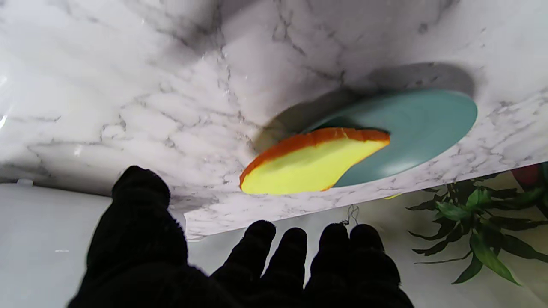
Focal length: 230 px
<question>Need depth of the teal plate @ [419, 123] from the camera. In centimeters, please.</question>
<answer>The depth is 20.9 centimeters.</answer>
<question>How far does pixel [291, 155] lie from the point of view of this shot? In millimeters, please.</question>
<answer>The depth is 184 millimeters.</answer>
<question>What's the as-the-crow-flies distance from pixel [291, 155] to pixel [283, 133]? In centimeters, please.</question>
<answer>Just about 3.8 centimeters.</answer>
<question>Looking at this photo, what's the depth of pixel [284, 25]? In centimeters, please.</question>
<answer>Roughly 12.0 centimeters from the viewpoint.</answer>
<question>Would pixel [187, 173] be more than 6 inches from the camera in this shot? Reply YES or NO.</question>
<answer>YES</answer>
